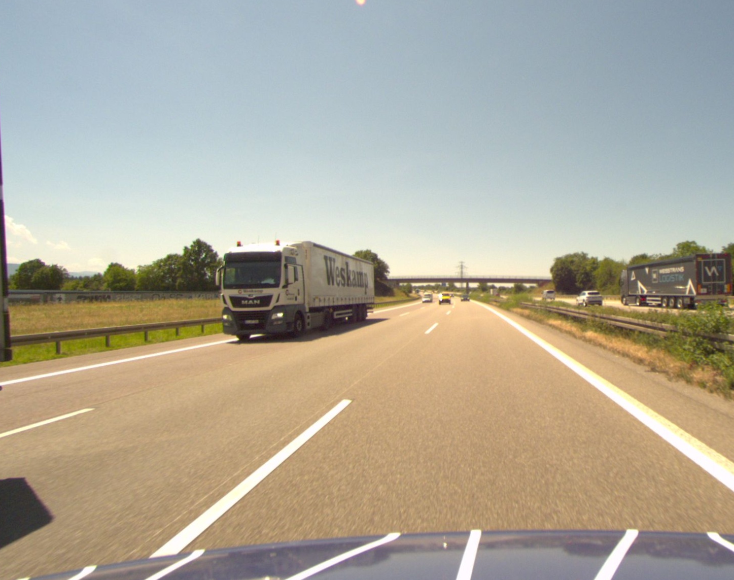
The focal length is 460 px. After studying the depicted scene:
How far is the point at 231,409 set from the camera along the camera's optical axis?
779cm

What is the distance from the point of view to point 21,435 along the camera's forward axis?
723 centimetres

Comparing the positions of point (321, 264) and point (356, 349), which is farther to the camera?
point (321, 264)

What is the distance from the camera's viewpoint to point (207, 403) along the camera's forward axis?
8.38m

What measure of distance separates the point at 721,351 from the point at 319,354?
10494mm

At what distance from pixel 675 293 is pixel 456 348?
88.5ft

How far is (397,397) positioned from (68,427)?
453 cm

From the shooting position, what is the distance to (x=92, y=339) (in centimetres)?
1831

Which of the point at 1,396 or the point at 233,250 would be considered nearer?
the point at 1,396

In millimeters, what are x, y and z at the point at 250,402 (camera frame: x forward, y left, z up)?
(8183, 1776, -1844)

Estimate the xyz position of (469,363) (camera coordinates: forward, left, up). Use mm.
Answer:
(10749, -2493, -1739)

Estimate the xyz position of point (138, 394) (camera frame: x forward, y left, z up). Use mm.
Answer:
(9770, 4016, -1942)

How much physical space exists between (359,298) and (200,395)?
20.6 meters

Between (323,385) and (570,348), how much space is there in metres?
7.05

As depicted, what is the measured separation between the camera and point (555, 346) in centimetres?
1256

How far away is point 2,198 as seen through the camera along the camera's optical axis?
5346 millimetres

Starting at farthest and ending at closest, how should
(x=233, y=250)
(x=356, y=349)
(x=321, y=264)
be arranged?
(x=321, y=264)
(x=233, y=250)
(x=356, y=349)

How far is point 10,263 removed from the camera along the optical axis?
538 cm

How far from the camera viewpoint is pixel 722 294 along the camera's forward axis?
83.3 ft

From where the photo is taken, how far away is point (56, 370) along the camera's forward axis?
14236 mm

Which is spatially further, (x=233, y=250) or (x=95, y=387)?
(x=233, y=250)

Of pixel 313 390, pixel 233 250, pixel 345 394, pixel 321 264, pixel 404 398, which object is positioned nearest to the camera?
pixel 404 398

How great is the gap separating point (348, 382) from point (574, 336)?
9.26m
